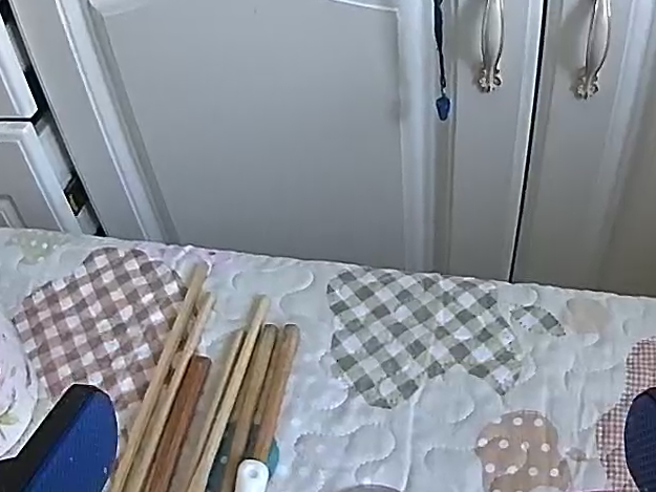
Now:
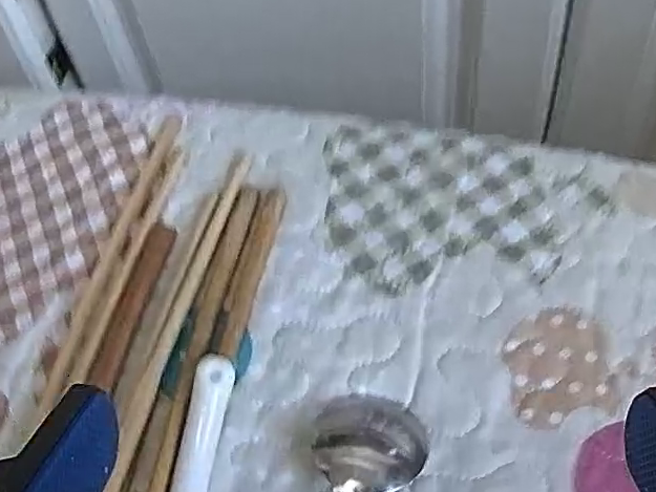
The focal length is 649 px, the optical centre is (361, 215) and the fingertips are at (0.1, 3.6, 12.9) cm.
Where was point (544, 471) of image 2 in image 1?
out of view
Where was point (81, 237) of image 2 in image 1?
[129, 365]
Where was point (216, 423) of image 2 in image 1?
out of view
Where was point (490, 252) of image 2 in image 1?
[463, 371]
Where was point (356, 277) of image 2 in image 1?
[358, 396]
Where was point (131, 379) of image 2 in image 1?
[183, 480]
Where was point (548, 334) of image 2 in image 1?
[510, 432]
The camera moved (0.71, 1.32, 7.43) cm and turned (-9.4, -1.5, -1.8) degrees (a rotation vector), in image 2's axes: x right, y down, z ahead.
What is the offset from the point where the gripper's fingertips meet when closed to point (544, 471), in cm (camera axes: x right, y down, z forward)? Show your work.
Same point in image 1: out of view, so can't triangulate
Estimated depth ≈ 21.2 cm
Right of the camera ≈ 6.5 cm
Down from the camera ≈ 9.1 cm
Offset = (right, down, depth) - fingertips = (6.5, 9.1, 21.2) - (0.1, 3.6, 12.9) = (6.4, 5.5, 8.3) cm
If I closed now, would that point be between the fingertips? no
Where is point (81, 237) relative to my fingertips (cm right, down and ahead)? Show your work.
Same point in image 1: (129, 365)
Lens distortion: significant, but it mostly cancels in the depth
With the camera's turn undone = (129, 365) rotated by (9.4, 1.5, 1.8) degrees = (150, 248)
Shift in x = 150 - 81 = 69 px
Pixels from centre = 150 - 361 = -211 px
Depth = (focal length * move right - pixels from centre * move ahead) / shift = (649 * 0.71 - (-211) * 7.43) / 69 = (460.79 - (-1567.73)) / 69 = 2028.52 / 69 = 29.4 cm
Right of the camera ≈ -13.6 cm
Down from the camera ≈ 1.1 cm
Offset = (right, down, depth) - fingertips = (-13.6, 1.1, 29.4) - (0.1, 3.6, 12.9) = (-13.7, -2.5, 16.5) cm
If I closed now, would that point be between the fingertips? no
